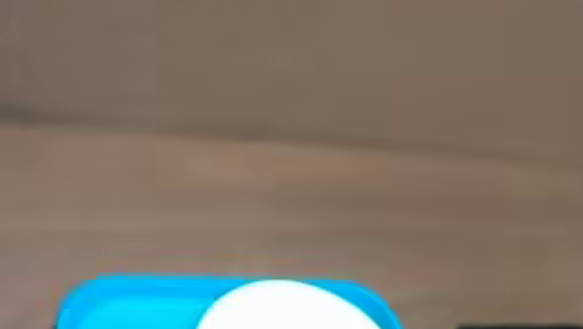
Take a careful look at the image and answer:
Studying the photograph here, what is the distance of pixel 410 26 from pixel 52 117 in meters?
0.412

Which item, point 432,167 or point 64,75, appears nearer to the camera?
point 64,75

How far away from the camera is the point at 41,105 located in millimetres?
625

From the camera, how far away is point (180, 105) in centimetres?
67.8

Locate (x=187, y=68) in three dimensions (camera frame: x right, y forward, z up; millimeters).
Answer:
(-113, 650, 102)

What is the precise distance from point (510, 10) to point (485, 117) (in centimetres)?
16.4

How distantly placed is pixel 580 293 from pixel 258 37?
48.4 centimetres

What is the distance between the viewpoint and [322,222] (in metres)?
0.657

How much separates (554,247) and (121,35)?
0.585m

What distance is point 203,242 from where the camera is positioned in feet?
1.874

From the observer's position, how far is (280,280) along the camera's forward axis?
1.726ft

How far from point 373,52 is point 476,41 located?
0.136 meters

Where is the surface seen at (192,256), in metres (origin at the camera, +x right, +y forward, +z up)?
(-0.093, 0.551, -0.087)

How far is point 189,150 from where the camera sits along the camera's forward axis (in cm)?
67.8

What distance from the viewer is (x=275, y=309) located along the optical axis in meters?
0.508

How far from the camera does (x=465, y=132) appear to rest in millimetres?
855

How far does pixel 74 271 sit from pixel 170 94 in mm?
246

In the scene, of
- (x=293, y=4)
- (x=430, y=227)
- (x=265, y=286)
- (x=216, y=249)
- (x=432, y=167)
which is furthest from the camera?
(x=432, y=167)

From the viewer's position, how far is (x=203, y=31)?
24.73 inches

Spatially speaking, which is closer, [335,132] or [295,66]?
[295,66]

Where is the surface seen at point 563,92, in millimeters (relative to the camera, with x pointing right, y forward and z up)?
(381, 857, 99)

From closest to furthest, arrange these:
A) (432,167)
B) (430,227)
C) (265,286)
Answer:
(265,286) < (430,227) < (432,167)

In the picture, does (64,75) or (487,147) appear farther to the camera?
(487,147)
